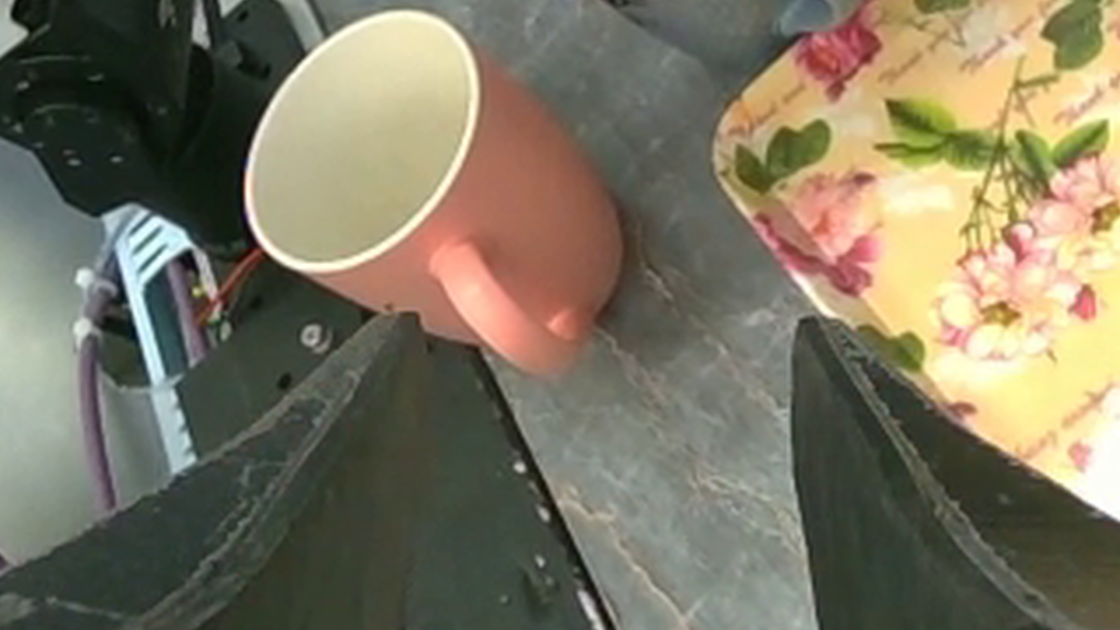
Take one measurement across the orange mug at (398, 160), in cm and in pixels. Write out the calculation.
Actual size ≈ 11.7 cm
Edges: (273, 98), (618, 270)
Apparent size = √((618 − 273)² + (270 − 98)²) = 385 px
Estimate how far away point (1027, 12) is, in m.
0.407
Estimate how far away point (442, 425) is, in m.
0.453
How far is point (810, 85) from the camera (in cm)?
43.2
